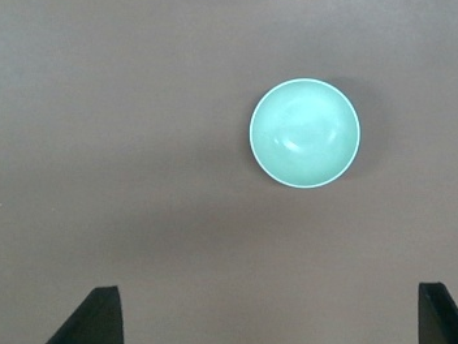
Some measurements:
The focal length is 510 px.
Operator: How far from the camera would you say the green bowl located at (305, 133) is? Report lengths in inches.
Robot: 25.8 inches.
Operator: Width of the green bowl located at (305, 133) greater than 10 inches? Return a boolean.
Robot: False
